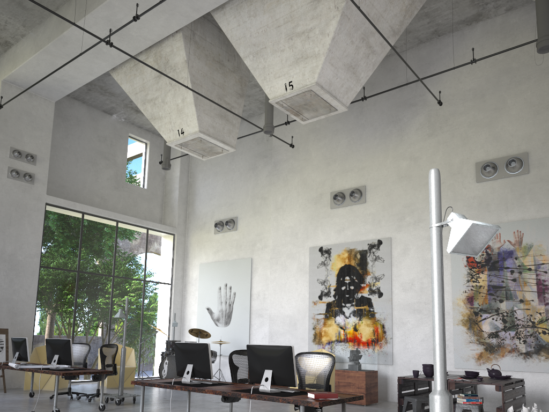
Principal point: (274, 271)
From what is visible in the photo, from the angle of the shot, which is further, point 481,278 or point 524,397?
point 481,278

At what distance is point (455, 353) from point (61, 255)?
2578 centimetres

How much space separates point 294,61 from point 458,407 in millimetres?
6569

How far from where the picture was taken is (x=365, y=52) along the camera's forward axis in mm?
8898

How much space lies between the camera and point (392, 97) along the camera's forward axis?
38.7ft

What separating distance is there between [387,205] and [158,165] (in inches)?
358

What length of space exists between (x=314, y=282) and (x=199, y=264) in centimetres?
507

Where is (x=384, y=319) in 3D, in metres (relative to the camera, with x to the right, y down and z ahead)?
(2.60, 1.13, 11.15)

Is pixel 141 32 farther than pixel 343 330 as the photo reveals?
No

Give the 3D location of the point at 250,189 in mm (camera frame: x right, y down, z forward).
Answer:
(-780, -2635, 15063)

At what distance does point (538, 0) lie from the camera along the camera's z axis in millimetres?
6775

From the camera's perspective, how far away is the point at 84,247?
33415 mm

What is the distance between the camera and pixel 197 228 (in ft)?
53.8

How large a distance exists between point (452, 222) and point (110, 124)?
15.5 meters

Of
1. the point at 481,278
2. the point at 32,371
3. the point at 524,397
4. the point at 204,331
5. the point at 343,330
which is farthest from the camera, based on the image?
the point at 204,331

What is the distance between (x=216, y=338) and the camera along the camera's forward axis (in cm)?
1509

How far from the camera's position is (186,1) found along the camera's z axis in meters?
9.18

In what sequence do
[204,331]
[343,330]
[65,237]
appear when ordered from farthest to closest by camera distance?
[65,237], [204,331], [343,330]

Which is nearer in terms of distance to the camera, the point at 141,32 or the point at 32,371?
the point at 32,371

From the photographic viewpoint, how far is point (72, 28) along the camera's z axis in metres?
10.0

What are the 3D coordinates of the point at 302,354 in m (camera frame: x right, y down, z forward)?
(0.39, 1.15, 6.57)

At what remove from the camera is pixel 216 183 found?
52.7 ft

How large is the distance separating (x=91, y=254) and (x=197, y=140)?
25680 mm
